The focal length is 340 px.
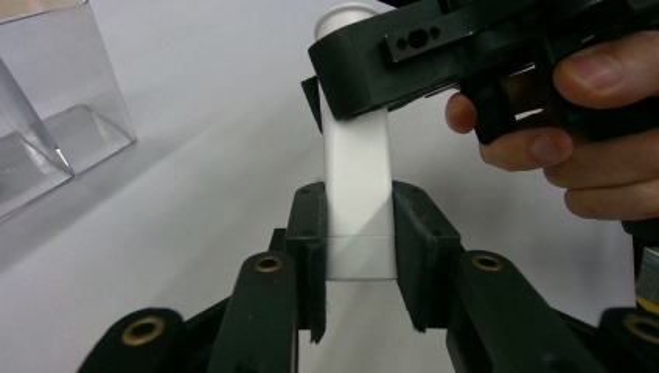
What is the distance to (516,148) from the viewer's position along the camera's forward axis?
0.13 metres

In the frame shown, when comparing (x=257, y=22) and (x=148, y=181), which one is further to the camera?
(x=257, y=22)

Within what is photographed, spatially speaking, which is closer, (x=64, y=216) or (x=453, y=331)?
(x=453, y=331)

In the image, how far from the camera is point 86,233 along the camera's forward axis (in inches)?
6.76

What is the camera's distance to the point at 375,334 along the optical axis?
16.2cm

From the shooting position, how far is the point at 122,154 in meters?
0.21

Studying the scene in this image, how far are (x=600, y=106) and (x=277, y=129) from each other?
187 mm

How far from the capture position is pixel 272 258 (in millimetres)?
70

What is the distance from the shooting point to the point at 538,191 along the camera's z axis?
24.6 centimetres

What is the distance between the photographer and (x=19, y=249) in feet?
0.53

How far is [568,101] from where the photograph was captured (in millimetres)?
116

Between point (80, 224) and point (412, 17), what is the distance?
0.19 metres

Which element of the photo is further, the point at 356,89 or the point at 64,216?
the point at 64,216

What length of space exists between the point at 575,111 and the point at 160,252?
0.19 metres

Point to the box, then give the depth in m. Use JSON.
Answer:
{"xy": [55, 123], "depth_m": 0.165}

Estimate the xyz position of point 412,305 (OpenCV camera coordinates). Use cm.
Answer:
(1.9, 2.7, 7.5)

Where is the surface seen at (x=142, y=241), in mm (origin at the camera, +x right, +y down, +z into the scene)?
(-97, 28, 174)
